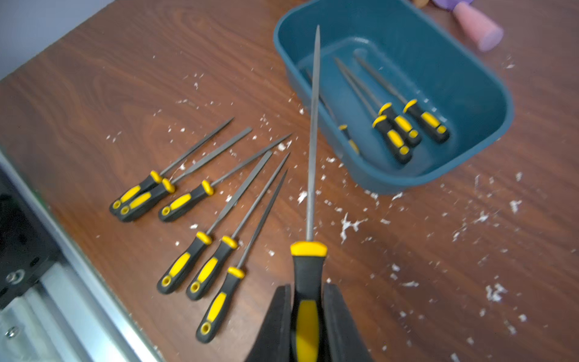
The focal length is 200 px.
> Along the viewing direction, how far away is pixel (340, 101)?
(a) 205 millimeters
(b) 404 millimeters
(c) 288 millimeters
(c) 288 millimeters
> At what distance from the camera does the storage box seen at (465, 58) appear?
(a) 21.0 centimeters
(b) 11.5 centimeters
(a) 21.0 centimeters
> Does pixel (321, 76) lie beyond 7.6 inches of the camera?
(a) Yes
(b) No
(a) Yes
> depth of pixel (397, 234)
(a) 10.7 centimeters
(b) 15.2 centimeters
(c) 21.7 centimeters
(c) 21.7 centimeters
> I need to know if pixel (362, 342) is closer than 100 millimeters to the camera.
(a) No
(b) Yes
(b) Yes
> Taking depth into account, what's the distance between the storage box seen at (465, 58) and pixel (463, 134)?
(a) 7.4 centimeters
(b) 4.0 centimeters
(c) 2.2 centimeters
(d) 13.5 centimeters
(a) 7.4 centimeters
